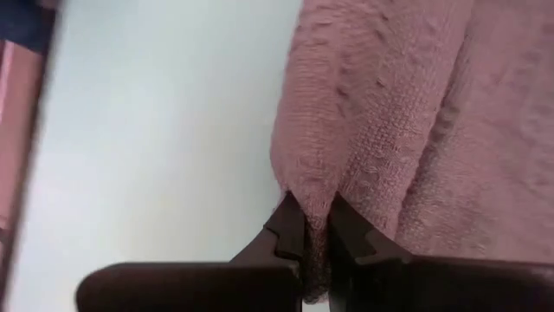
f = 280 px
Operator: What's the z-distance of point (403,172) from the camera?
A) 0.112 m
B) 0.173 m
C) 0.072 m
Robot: A
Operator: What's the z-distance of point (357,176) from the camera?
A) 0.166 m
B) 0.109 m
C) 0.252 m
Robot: B
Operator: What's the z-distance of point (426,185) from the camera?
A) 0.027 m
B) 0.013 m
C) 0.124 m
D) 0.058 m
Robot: C
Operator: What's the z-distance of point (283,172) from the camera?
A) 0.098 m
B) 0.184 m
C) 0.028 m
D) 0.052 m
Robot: A
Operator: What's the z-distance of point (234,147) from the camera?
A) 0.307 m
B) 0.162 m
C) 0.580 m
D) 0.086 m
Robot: B
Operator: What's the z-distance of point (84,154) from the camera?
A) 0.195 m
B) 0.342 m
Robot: A
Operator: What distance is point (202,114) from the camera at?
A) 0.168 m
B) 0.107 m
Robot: A
